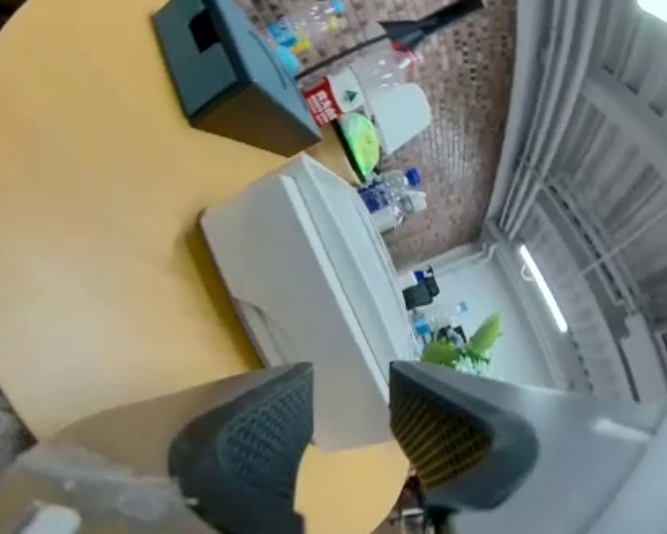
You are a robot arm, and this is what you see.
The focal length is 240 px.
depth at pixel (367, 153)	542 mm.
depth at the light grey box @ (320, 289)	131 mm.
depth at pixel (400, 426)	105 mm.
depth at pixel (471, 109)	1621 mm.
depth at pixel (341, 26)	1005 mm.
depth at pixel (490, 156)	2159 mm.
